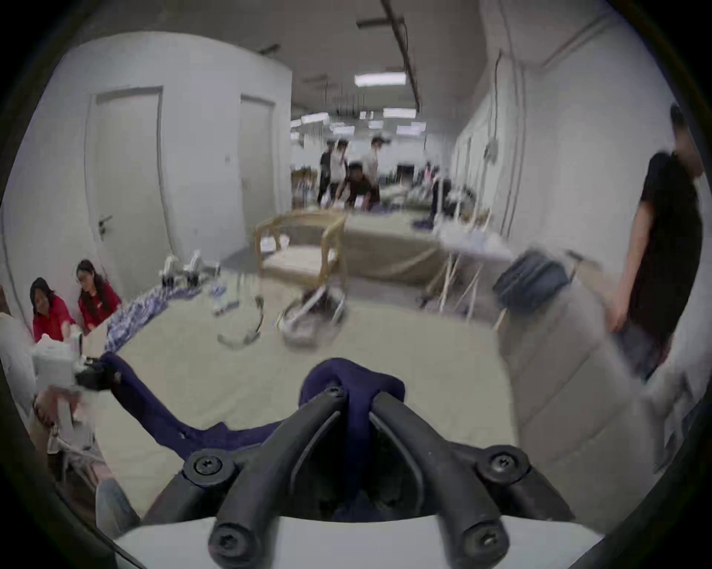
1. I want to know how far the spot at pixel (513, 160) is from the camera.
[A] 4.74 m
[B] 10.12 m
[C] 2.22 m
[C] 2.22 m
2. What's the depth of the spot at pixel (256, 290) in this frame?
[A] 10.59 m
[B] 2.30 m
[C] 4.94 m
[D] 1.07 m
[D] 1.07 m
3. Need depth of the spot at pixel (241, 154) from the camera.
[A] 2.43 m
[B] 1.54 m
[A] 2.43 m
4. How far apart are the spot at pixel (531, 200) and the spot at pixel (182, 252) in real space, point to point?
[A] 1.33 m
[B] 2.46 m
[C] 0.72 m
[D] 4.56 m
[D] 4.56 m
